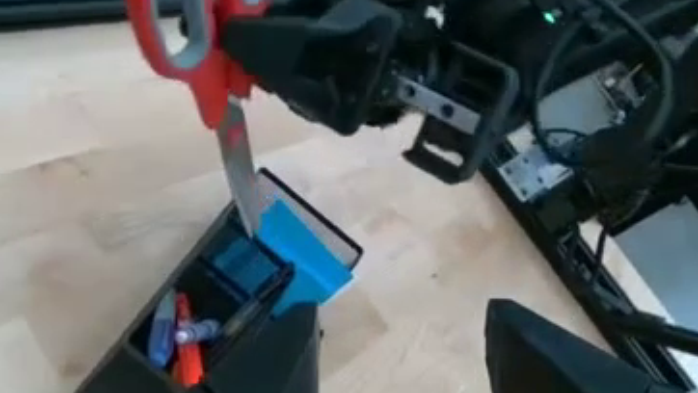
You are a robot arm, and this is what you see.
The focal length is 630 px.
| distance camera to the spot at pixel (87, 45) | 0.500 meters |
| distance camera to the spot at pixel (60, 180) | 0.423 meters |
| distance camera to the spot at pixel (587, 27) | 0.404 meters |
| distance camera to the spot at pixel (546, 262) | 0.732 meters |
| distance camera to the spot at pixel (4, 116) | 0.424 meters |
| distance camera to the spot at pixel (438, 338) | 0.560 meters |
